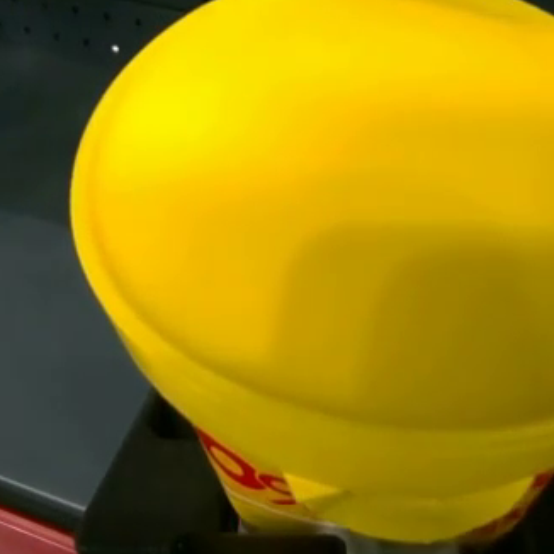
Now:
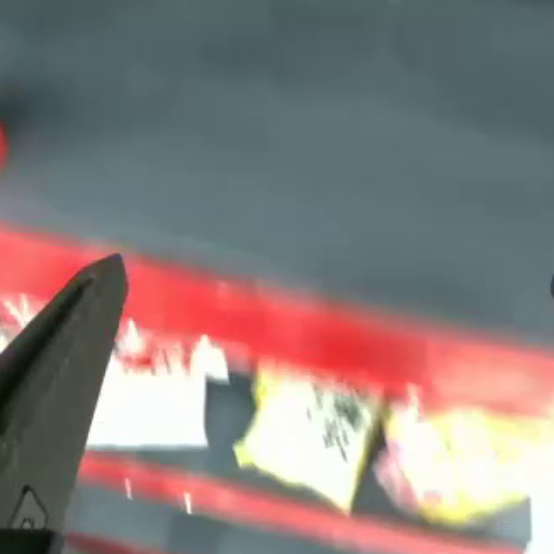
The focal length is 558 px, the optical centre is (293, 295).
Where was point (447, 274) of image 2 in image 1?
out of view
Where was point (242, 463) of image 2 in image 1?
out of view
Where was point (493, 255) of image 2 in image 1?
out of view
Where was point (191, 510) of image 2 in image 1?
out of view
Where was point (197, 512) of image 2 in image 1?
out of view
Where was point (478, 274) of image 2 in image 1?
out of view
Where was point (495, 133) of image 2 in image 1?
out of view
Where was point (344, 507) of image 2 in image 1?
out of view
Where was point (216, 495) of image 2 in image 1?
out of view
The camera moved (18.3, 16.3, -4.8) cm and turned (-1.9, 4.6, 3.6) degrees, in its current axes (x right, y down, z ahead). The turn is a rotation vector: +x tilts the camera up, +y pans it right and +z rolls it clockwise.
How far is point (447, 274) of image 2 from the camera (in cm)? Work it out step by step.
Match in image 1: out of view, so can't triangulate
Depth ~ 25.6 cm
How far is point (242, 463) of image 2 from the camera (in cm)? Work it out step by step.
Match in image 1: out of view, so can't triangulate
Depth ~ 61.5 cm
